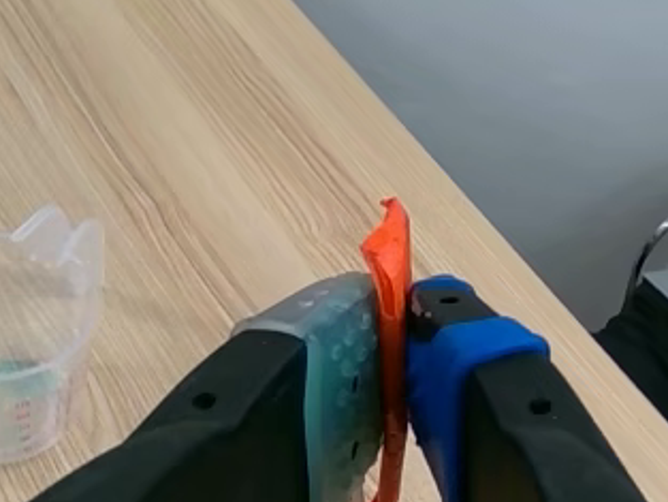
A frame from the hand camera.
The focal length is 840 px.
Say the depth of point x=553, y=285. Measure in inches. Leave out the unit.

46.8

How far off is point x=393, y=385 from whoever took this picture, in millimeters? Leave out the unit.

125

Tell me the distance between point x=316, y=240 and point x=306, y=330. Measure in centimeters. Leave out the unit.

48.6

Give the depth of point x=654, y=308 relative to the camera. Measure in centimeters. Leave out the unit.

81.5

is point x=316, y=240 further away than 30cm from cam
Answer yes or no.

Yes

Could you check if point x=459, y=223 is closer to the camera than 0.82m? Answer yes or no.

Yes

